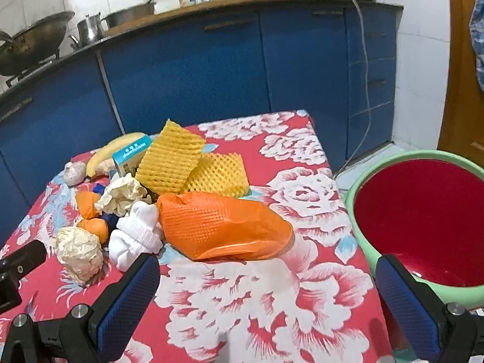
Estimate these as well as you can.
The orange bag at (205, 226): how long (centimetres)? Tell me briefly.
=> Best guess, 11.9 cm.
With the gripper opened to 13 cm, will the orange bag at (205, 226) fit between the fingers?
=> Yes.
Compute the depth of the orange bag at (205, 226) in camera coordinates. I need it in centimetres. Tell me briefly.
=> Around 21.5 cm.
